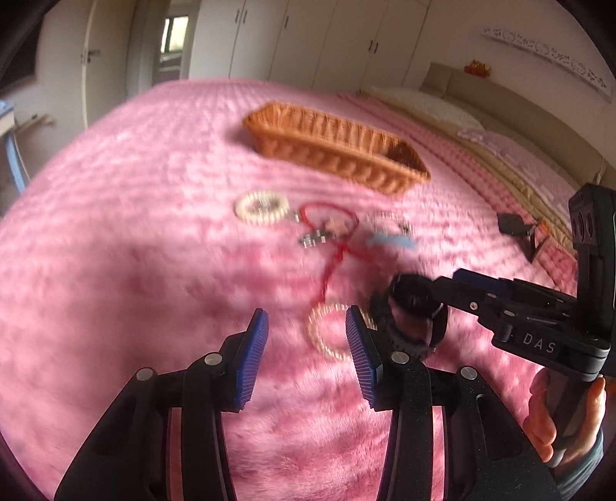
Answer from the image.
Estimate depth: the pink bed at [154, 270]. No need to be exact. 0.16 m
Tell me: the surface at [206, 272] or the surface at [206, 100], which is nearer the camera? The surface at [206, 272]
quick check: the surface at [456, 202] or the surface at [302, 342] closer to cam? The surface at [302, 342]
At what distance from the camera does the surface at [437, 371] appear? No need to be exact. 0.07 m
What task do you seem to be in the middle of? Tidying up small accessories, possibly into a basket.
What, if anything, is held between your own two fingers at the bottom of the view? Nothing appears to be held, as my two fingers are open with a gap between them.
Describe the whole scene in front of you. I'm looking at a bed with a fluffy pink cover, with a brown woven basket and several small accessories such as beaded loops, a red cord and a black watch-like item laid out on it. White cupboards and a door are in the background, and the headboard and pillows are on the right. A second gripper, marked DAS and held by a person's hand, reaches in from the right.
